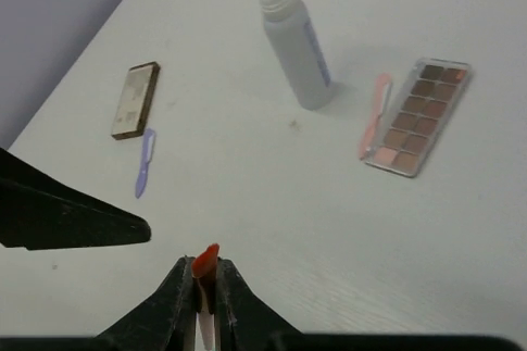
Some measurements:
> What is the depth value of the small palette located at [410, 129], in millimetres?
I'd estimate 417 mm.
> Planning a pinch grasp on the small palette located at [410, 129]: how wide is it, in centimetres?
Somewhere near 5.5 cm.
